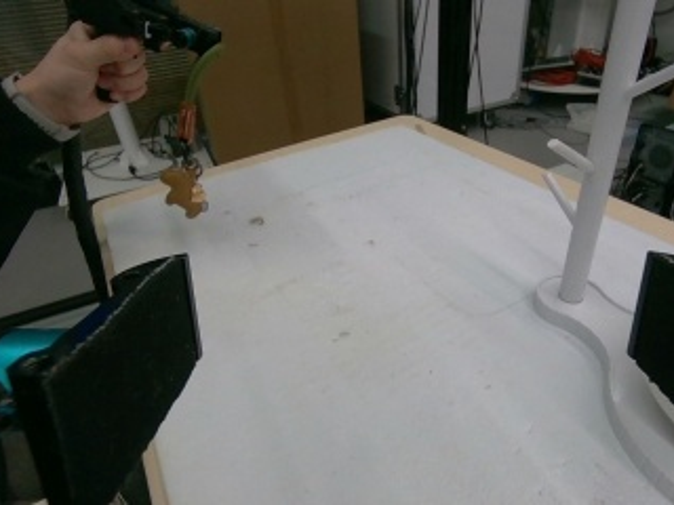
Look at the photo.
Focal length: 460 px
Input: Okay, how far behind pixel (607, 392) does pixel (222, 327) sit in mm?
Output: 117 millimeters
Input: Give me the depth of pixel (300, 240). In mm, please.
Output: 533 millimeters
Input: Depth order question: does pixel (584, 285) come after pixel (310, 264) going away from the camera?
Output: nope
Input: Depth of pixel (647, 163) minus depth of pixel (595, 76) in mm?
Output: -1172 millimeters
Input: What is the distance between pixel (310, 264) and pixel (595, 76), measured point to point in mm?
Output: 2981 millimeters
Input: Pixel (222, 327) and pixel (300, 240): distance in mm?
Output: 149 millimeters
